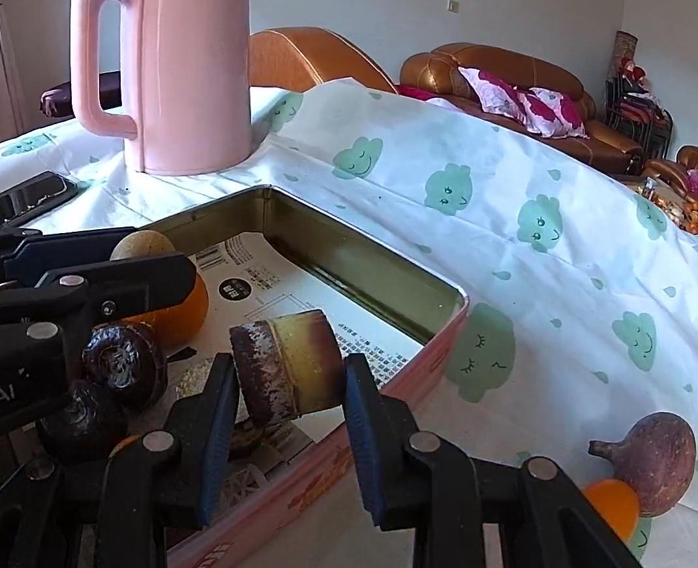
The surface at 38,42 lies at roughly 1.4 metres from the camera.
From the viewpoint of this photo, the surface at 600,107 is 3.4 metres away.
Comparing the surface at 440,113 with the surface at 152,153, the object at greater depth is the surface at 440,113.
